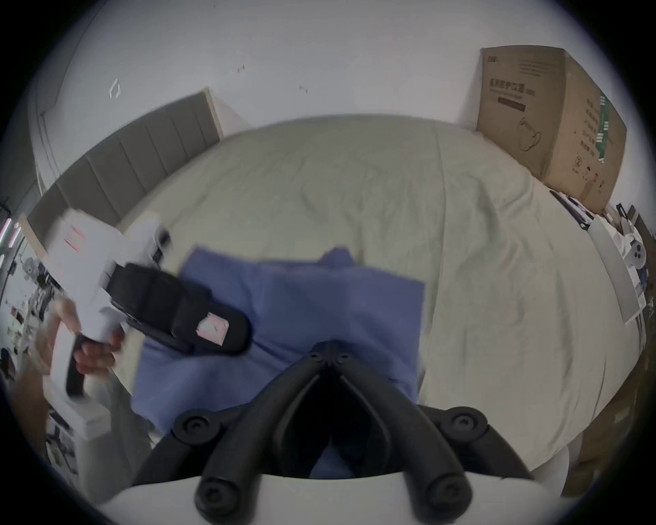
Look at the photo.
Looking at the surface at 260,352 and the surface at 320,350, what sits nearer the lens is the surface at 320,350.
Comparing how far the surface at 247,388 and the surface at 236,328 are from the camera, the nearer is the surface at 247,388.
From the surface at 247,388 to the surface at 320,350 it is 8 cm.
